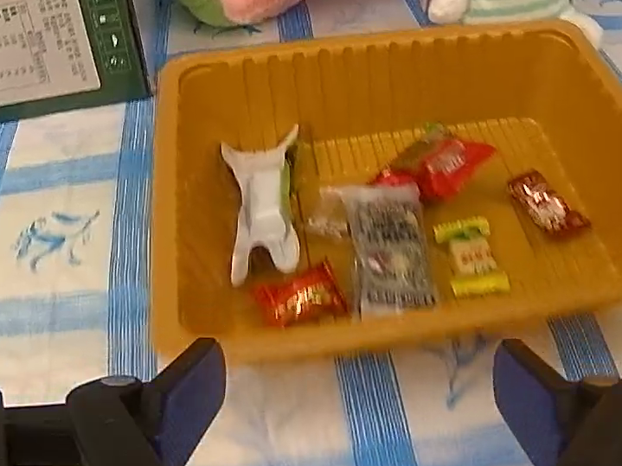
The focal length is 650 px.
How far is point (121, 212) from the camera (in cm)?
38.2
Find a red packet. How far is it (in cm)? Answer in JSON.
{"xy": [442, 167], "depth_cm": 35.3}
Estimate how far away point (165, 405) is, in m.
0.102
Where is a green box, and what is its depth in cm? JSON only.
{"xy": [31, 11], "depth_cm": 38.3}
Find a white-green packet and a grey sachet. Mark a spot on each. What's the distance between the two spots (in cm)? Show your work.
White-green packet: pixel (265, 210), depth ≈ 34.8 cm
Grey sachet: pixel (390, 253), depth ≈ 33.1 cm
Gap across the image ≈ 7.0 cm
Depth gap = 34.8 − 33.1 = 1.7 cm
Distance = √(gap across the image² + depth gap²) = √(7.0² + 1.7²) = 7.2 cm
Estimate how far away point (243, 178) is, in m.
0.365
